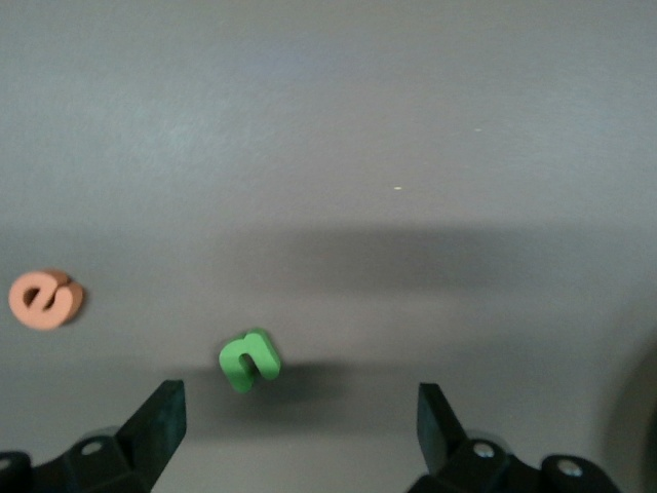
Roughly how far is the spot at (72, 397) from the spot at (382, 364) in the actual scene in cm?
=> 14.8
distance from camera to the spot at (72, 397) in cm?
=> 18.6
Say how far the spot at (609, 250) is from the spot at (549, 297). Measure in cm.
=> 3.6
How far away does the spot at (614, 300) sit from the point where this was shot in cm?
=> 19.2
What distance separates the spot at (382, 364) from the camera in cm?
=> 19.1
